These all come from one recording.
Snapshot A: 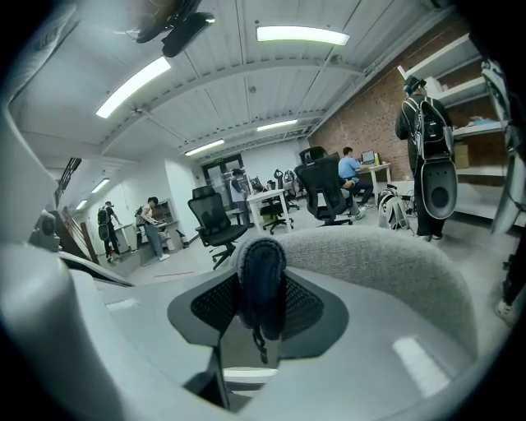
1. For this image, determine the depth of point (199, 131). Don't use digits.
Nine feet
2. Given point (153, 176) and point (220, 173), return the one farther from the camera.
Point (220, 173)
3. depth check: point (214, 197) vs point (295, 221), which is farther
Point (295, 221)
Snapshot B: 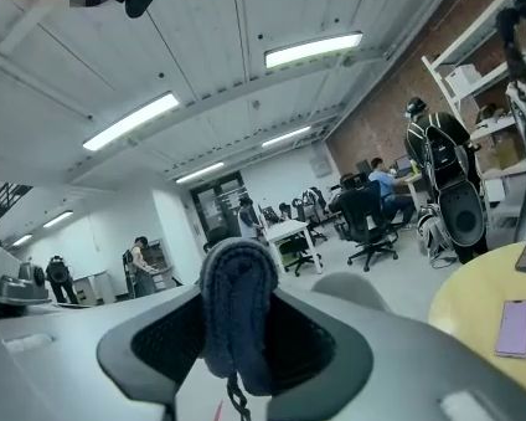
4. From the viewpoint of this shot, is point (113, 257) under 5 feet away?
No
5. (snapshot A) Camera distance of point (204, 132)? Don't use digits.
Ten feet
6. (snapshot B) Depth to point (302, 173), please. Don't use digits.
Sixteen feet
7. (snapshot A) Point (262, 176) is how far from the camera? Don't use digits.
Fifteen feet
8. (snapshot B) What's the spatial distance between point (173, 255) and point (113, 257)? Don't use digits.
Five feet
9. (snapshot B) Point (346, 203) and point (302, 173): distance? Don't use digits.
Nine feet
